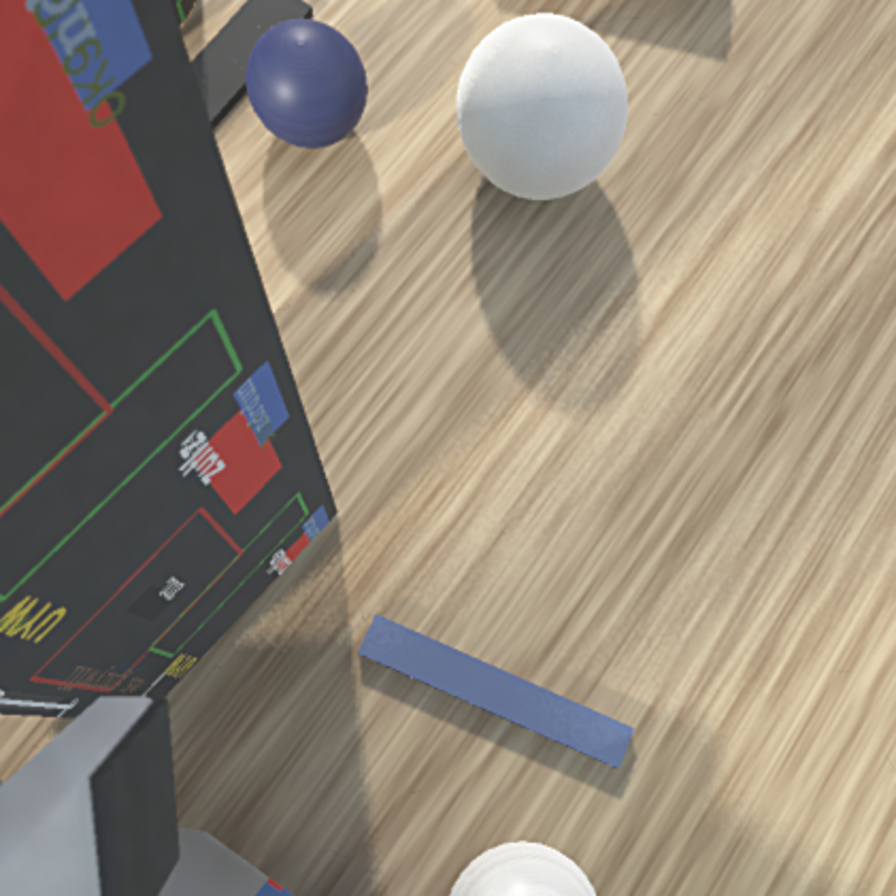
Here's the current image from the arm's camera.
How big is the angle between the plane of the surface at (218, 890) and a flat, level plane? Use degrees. 59 degrees
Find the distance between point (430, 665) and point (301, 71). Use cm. 18.9 cm
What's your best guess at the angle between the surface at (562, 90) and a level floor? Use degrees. 25 degrees
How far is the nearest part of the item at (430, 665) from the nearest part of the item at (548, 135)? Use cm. 14.5 cm
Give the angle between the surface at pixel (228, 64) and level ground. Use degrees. 0 degrees
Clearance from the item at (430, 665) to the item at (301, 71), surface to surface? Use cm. 15.8 cm
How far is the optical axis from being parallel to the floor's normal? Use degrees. 18 degrees
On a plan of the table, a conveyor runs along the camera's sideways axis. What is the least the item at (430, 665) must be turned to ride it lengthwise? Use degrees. 24 degrees
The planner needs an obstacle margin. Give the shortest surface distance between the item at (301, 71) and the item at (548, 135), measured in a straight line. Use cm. 3.0 cm
